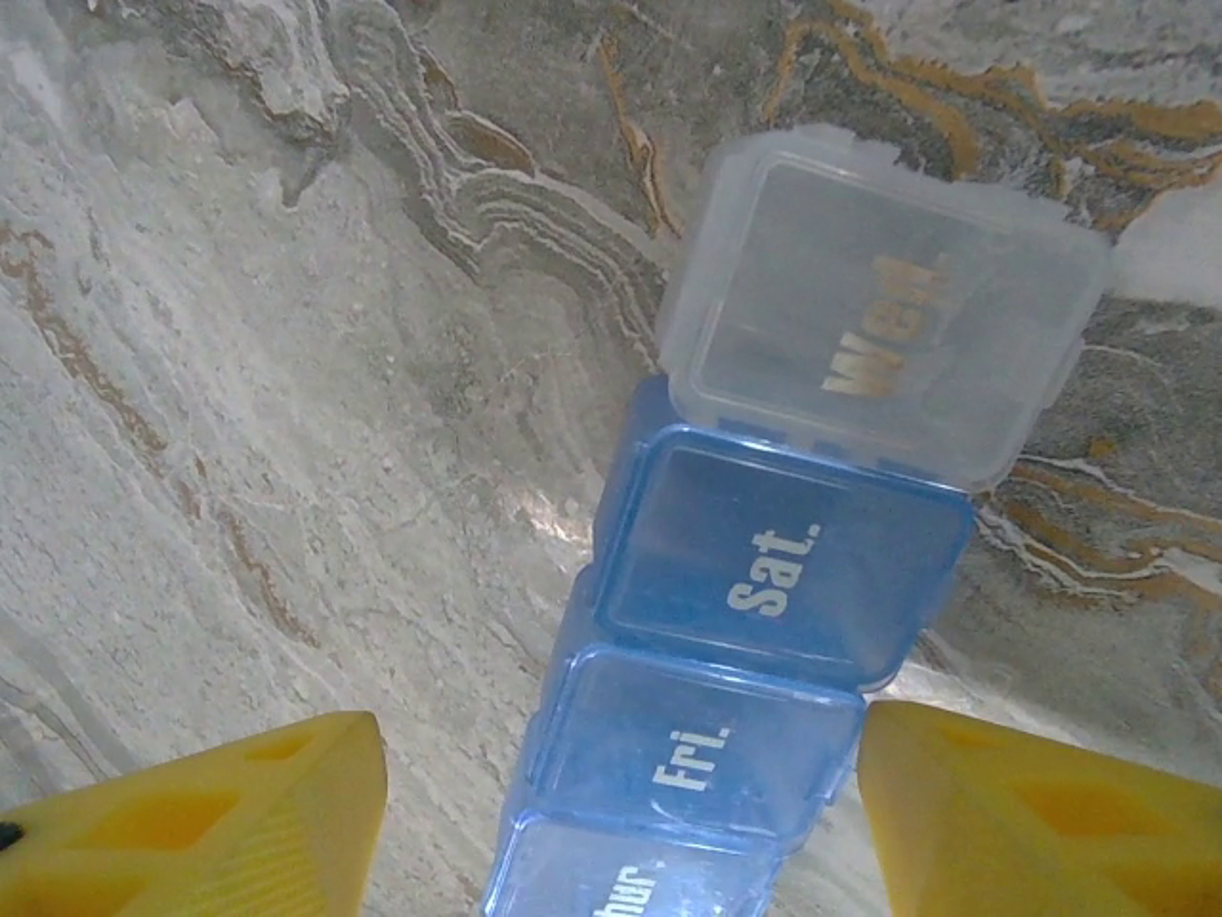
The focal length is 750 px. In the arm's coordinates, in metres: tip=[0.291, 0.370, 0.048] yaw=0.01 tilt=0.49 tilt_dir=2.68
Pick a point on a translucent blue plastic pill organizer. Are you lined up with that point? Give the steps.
Translucent blue plastic pill organizer: at (745, 652)
Where the gripper would land: (629, 732)
Error right in the image ≈ 0.013 m
Error up in the image ≈ 0.011 m
Image right, in the arm's axes = (cos(yaw), sin(yaw)) = (cos(0.01), sin(0.01)) = (1.000, 0.010)
Image up, in the arm's axes = (-sin(yaw), cos(yaw)) = (-0.010, 1.000)
Move = error right × image right + error up × image up = 0.013 × (1.000, 0.010) + 0.011 × (-0.010, 1.000) = (0.013, 0.011) m
Goal = tip + move = (0.291, 0.370) + (0.013, 0.011) = (0.304, 0.381) m
Distance to move = √(0.013² + 0.011²) = 0.017 m
Lined up (within 0.02 m)? 0.017 < 0.02, so yes
